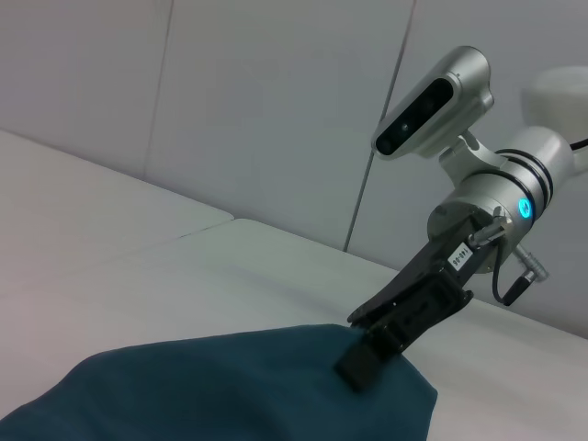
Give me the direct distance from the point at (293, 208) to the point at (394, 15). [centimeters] 32.2 centimeters.
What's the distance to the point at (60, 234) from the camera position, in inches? 26.0 inches.
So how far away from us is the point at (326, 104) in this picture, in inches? 33.6 inches.
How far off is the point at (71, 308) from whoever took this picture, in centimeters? 50.2 centimeters.
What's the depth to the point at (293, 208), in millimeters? 902 millimeters.
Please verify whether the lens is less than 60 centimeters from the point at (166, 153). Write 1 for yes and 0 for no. 0
